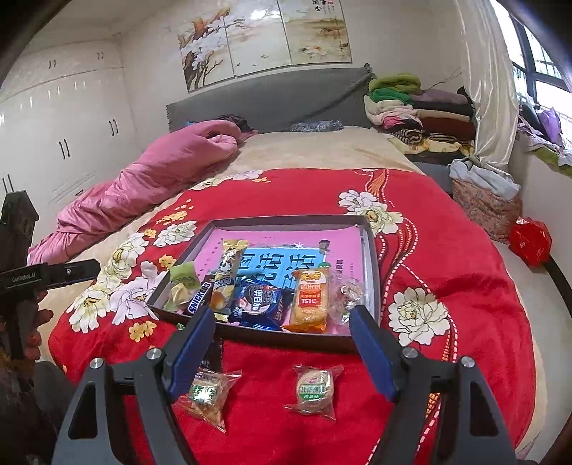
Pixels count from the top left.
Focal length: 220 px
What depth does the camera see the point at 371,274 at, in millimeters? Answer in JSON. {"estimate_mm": 270}
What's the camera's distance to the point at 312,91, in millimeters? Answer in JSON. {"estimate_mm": 1622}
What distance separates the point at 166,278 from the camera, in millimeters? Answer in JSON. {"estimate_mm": 312}
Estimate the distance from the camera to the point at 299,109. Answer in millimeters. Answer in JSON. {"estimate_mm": 1719}
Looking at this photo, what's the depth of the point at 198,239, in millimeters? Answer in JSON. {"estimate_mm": 394}
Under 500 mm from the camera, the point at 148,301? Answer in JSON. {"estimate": true}
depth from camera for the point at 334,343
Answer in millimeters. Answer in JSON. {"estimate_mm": 200}
